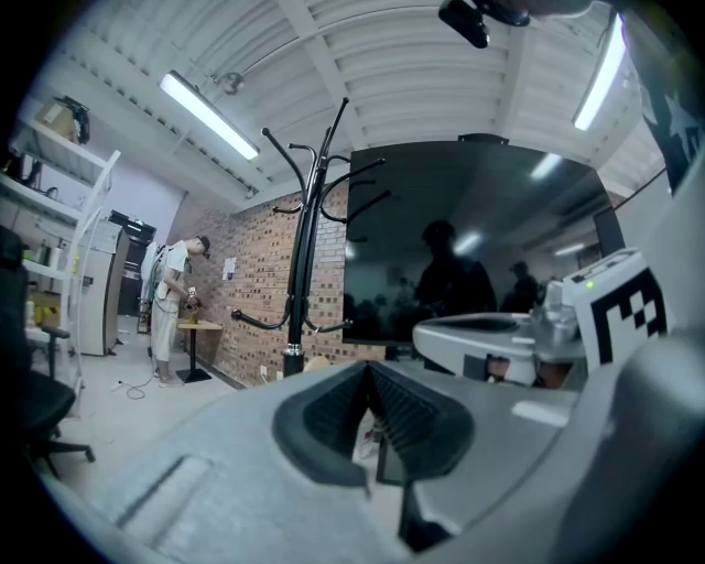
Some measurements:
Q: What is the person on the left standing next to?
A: The person is standing next to a small table.
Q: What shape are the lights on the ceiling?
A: Long and straight, like bars
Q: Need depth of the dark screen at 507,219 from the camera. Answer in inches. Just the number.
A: 13.8
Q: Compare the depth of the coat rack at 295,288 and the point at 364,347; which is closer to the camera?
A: coat rack at 295,288
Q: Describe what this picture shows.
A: A wide-angle view from a gripper shows a workspace with office furniture, a brick wall and a person standing in the background.
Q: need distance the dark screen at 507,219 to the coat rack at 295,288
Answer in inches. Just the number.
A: 23.0
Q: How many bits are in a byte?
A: Eight bits
